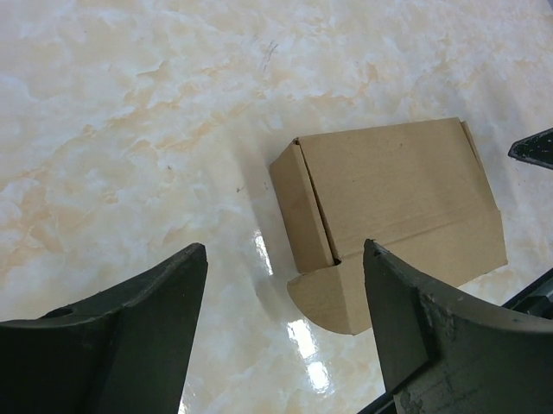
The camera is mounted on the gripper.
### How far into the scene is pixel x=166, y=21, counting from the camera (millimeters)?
275 millimeters.

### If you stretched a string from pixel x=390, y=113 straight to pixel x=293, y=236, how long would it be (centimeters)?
18.1 centimeters.

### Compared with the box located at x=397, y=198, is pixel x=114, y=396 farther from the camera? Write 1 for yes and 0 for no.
0

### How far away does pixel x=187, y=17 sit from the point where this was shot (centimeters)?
28.3 centimeters.

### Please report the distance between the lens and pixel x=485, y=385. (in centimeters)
6.0 centimeters.

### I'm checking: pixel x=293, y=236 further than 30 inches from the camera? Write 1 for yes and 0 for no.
0

